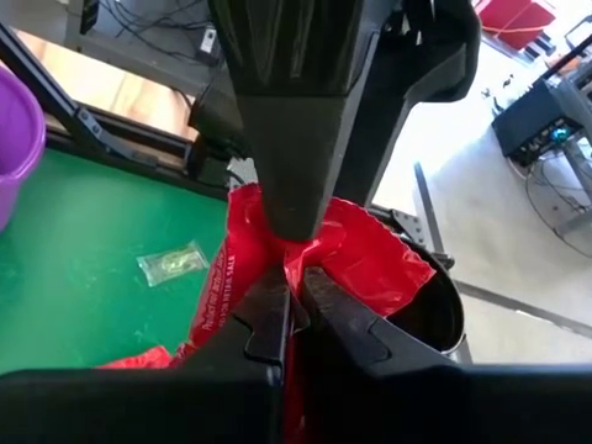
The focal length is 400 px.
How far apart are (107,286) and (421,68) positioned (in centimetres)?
37.4

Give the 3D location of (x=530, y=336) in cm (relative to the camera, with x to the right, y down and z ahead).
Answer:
(121.5, 59.3, 218.2)

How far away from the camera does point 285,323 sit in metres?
0.07

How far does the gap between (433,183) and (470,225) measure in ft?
1.08

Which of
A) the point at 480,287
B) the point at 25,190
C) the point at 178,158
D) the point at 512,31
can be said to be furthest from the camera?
the point at 512,31

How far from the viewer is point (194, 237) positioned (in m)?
0.48

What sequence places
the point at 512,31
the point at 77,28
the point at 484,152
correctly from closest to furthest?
the point at 77,28 < the point at 484,152 < the point at 512,31

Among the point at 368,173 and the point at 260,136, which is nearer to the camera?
the point at 260,136

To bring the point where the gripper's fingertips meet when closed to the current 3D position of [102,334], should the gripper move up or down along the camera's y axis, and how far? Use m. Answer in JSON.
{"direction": "down", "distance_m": 0.092}

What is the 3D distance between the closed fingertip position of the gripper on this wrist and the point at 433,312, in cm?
44.3

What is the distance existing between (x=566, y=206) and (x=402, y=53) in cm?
367.8

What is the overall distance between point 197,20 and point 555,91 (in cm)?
265.9

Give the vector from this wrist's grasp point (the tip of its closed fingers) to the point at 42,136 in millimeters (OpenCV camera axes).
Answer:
(-206, -87, 196)

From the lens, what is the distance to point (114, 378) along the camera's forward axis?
0.111 feet

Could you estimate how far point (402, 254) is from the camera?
0.374 feet

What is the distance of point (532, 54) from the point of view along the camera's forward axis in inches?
150.66

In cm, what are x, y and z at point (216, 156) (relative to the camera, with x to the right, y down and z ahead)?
(-9.9, -8.1, 48.8)

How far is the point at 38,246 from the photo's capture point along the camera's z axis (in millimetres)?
385

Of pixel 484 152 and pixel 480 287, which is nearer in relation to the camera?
pixel 480 287

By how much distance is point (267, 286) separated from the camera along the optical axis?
91 millimetres

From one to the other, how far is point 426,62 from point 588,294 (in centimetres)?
321.6

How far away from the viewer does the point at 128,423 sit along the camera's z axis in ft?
0.12

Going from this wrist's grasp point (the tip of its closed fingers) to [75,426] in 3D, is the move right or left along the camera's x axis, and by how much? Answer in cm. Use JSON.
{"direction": "left", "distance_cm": 2.1}

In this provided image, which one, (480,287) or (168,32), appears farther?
(480,287)

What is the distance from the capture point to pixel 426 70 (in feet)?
0.44

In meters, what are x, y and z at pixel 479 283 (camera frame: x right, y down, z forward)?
(0.965, 0.323, 2.210)

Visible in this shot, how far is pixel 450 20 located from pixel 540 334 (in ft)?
8.25
